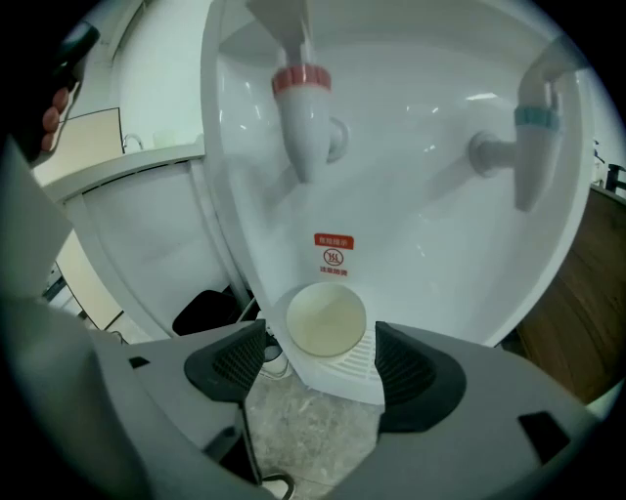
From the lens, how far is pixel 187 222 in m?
0.436

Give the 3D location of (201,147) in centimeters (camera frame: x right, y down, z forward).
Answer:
(-39.0, -34.8, 37.5)

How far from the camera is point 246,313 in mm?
475

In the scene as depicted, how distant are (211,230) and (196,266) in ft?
0.518

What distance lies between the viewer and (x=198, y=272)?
0.514 metres

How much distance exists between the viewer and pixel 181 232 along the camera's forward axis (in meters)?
0.426

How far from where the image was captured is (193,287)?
0.503m

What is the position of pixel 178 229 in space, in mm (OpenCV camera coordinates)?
(-482, -70, 414)

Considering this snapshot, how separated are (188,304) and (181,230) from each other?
307 mm

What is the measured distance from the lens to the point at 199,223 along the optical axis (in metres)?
0.475

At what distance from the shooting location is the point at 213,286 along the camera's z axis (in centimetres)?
58.9

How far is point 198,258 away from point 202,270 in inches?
2.27

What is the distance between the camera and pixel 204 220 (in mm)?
491
